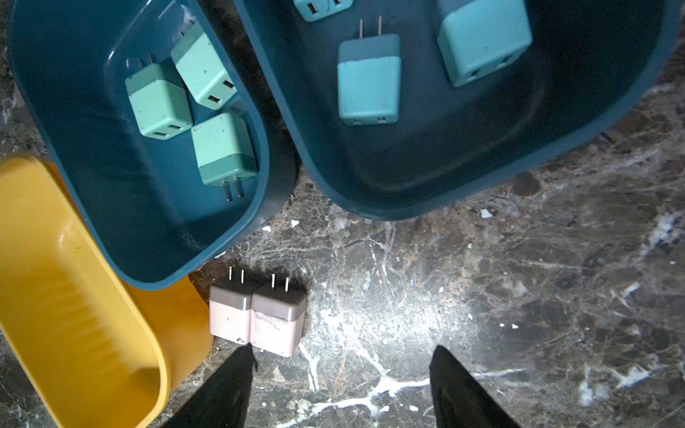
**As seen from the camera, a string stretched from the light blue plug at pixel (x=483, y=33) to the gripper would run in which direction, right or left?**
Left.

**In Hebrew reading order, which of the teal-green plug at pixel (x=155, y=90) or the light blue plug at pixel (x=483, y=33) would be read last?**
The teal-green plug.

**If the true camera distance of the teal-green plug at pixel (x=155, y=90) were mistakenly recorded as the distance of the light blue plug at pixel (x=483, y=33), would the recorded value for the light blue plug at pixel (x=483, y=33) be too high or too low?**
Too high.

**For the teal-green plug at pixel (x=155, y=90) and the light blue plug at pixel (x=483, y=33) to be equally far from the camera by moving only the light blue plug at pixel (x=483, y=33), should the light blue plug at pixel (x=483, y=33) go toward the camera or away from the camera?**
Away from the camera.

